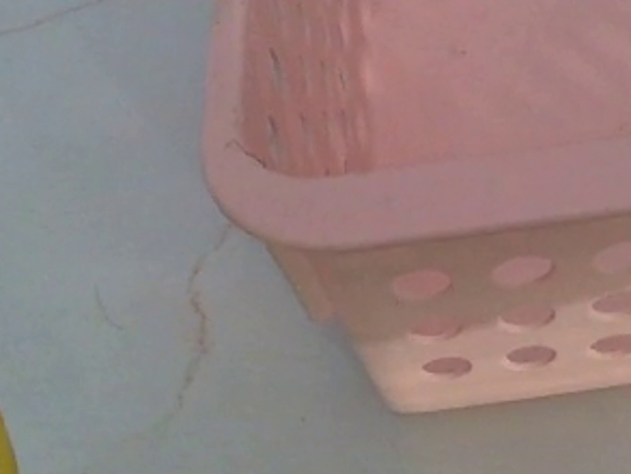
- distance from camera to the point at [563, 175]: 0.093 m
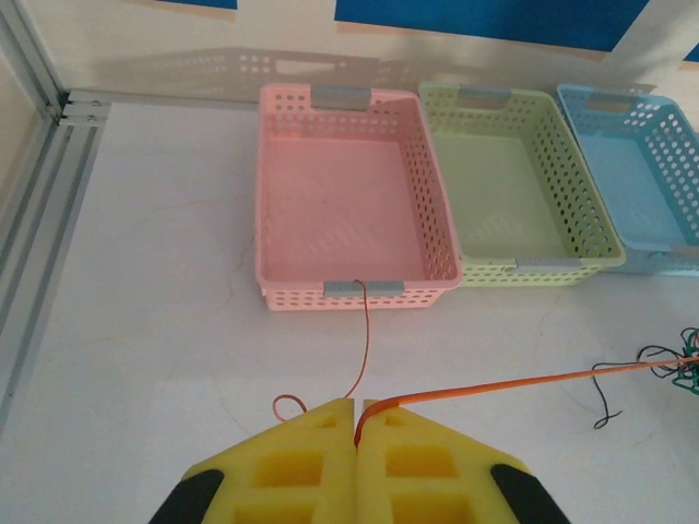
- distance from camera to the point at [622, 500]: 0.434 m
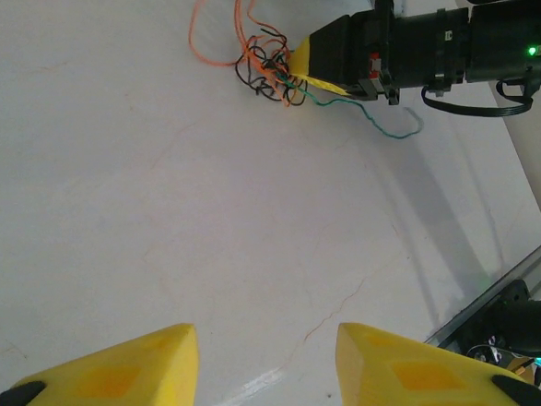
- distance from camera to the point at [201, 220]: 0.265 m
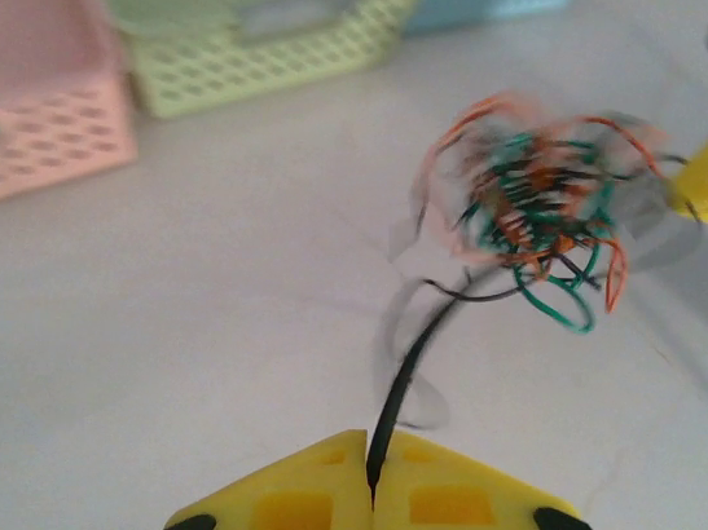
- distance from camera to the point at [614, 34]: 0.490 m
